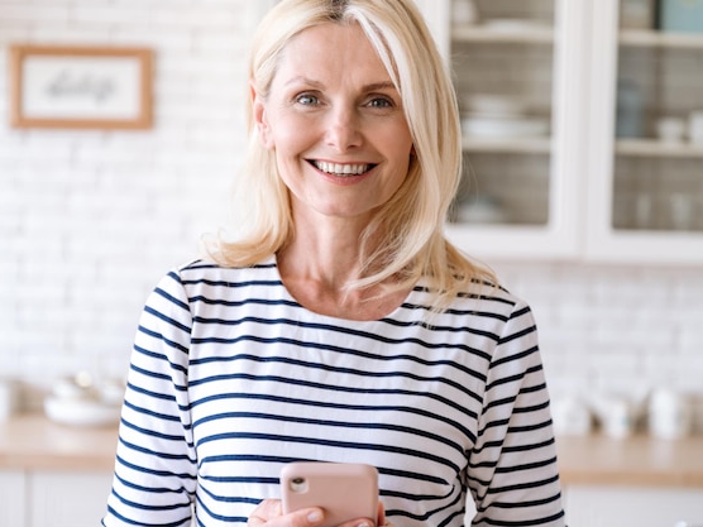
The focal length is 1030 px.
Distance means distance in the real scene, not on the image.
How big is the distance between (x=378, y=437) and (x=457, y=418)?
0.38ft

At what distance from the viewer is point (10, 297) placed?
3142mm

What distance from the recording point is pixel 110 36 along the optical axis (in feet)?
10.2

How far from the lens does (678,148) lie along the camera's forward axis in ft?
9.57

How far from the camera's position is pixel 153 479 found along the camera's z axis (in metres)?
1.39

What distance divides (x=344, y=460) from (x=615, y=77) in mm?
1854

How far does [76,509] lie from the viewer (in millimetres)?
2629

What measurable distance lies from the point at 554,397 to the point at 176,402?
1986 mm

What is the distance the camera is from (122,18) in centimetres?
310

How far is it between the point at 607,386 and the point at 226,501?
207cm

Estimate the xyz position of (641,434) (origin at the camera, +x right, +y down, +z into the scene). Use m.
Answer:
(0.87, 0.51, 3.11)

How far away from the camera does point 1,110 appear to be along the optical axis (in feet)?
10.2

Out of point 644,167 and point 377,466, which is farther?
point 644,167

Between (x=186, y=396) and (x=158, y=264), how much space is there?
1.80m

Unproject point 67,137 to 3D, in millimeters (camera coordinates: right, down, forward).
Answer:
(-862, -384, 3127)

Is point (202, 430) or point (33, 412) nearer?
point (202, 430)

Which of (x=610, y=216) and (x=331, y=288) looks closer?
(x=331, y=288)

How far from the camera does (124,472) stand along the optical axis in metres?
1.40

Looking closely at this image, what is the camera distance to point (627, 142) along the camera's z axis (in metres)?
2.89

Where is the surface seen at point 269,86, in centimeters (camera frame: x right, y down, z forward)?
(-11, -24, 141)

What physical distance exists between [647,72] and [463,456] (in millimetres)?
1821
